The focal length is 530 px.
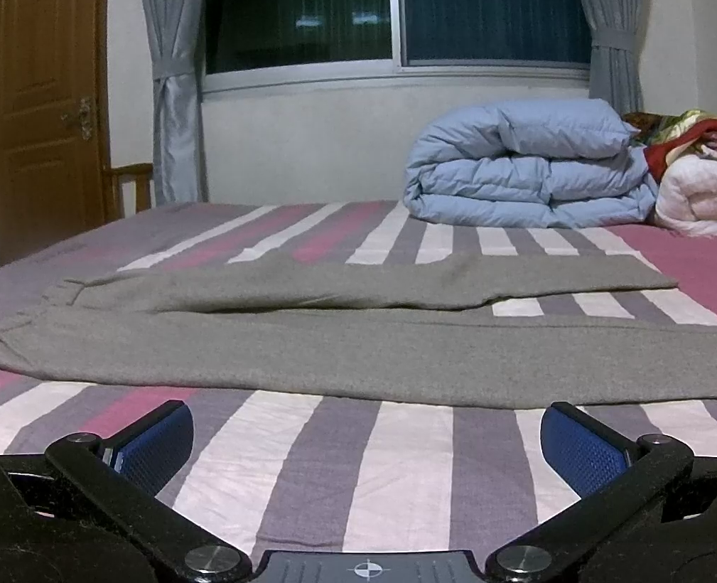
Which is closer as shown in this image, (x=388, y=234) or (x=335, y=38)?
(x=388, y=234)

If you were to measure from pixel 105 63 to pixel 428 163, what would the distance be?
163.4cm

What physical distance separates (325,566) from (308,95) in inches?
80.00

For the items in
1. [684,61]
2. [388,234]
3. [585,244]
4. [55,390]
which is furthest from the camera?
[684,61]

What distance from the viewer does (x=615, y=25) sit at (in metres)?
1.60

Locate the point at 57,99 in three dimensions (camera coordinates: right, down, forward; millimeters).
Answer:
(-1331, -832, 1932)

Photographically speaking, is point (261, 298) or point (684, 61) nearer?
point (261, 298)

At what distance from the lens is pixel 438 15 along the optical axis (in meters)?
1.82

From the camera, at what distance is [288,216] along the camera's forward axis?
1303mm

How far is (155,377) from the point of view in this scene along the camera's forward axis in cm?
42.6

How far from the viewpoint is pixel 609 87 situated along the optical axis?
1678 millimetres

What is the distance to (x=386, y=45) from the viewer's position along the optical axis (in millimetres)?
1877

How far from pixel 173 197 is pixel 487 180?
131.3 centimetres

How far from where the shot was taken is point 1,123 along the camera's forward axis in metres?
1.99

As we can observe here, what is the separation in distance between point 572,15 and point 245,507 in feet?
6.95

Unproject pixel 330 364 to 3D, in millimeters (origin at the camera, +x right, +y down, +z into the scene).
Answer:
(-25, 63, 455)

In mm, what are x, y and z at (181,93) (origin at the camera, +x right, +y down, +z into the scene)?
(-680, -751, 1833)

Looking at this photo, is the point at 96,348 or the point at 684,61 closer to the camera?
the point at 96,348

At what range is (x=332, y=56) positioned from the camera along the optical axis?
75.20 inches

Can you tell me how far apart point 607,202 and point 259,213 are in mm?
857

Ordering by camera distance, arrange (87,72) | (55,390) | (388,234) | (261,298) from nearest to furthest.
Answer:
(55,390), (261,298), (388,234), (87,72)

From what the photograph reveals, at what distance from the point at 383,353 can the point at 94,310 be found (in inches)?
14.66

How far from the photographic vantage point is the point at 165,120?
1844mm
